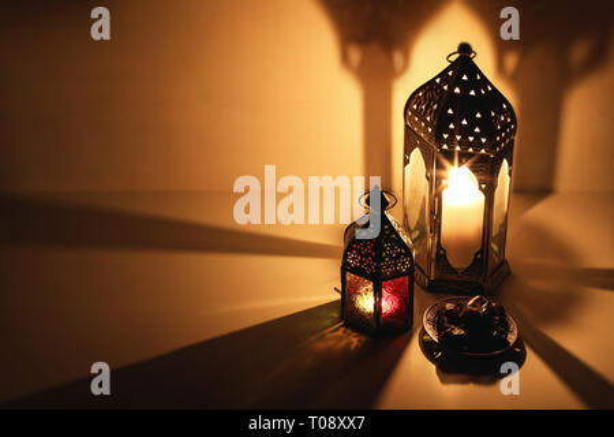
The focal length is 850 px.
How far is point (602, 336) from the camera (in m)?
0.94
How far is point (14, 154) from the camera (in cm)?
136.2
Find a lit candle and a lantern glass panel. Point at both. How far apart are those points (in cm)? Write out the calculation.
Lit candle: pixel (461, 217), depth ≈ 99.9 cm
Lantern glass panel: pixel (416, 202), depth ≈ 105.4 cm
Difference in the image plane ≈ 4.9 cm
Depth difference = 105.4 − 99.9 = 5.5 cm
Distance = √(difference in the image plane² + depth difference²) = √(4.9² + 5.5²) = 7.4 cm
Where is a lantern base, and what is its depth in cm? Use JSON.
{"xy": [463, 283], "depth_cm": 103.1}
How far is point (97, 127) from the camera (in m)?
1.34
